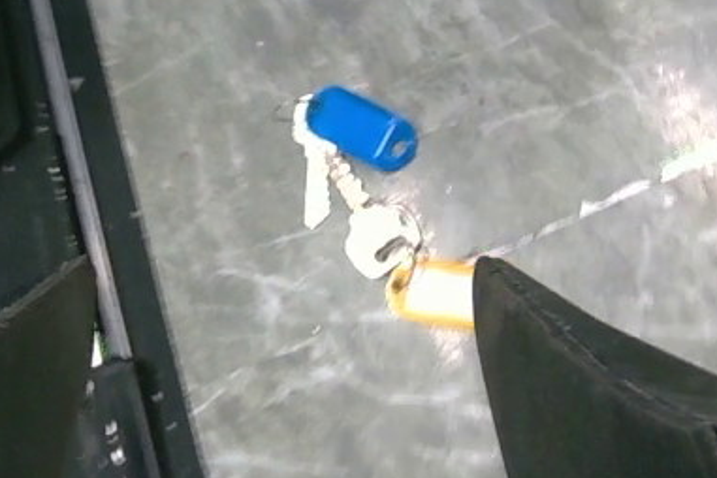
**Question:** Is the blue key located at 371,134 narrow enough for the fingers, given they open to 4.9 centimeters? Reply YES or NO.
**Answer:** YES.

**Question:** What camera-frame translation would place the yellow key located at 430,290 exactly where the blue key located at 371,134 is (left/right, up/down, forward/back)? Use centimeters. Count right and up and forward as positive.
**Answer:** -1.9, 5.6, 1.9

